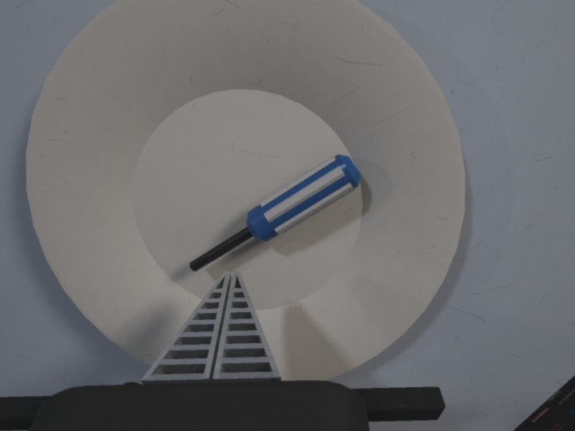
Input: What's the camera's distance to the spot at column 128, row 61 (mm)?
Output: 135 millimeters
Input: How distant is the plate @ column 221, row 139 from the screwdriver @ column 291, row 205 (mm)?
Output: 42 millimeters
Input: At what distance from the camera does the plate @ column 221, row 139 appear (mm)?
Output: 151 millimeters
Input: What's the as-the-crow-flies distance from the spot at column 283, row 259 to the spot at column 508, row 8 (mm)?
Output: 135 millimeters
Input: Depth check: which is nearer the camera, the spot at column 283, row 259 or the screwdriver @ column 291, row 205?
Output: the screwdriver @ column 291, row 205
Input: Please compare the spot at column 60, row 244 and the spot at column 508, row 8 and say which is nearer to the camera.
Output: the spot at column 508, row 8
